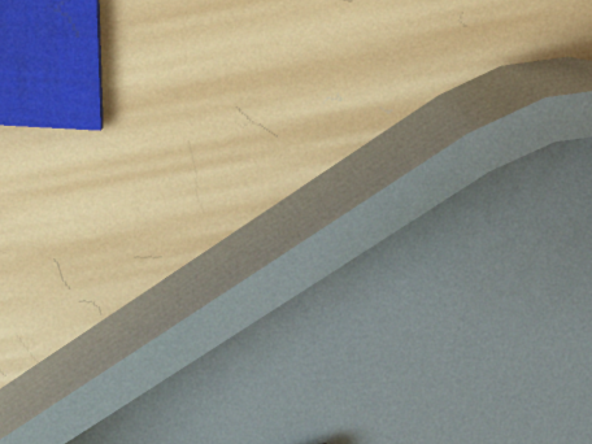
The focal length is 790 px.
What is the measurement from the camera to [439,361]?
5.42 inches

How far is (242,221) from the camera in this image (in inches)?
5.20

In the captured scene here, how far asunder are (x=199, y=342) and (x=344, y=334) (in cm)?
3.2

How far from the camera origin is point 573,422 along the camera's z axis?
0.142m

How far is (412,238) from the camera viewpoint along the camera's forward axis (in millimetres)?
130

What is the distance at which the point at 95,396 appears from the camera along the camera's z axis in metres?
0.116

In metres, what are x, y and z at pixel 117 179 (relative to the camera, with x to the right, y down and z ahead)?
(-0.029, -0.007, 0.130)

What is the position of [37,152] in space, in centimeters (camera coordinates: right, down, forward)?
(-4.2, -1.1, 12.8)

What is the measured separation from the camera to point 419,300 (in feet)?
0.438

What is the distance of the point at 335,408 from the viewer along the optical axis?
0.141 metres

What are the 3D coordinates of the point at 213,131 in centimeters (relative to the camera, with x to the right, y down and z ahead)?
(-1.3, -1.4, 12.7)

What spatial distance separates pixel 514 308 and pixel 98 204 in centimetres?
7.2

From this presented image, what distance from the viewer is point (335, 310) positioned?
0.441 ft

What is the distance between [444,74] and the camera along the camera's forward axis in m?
0.123
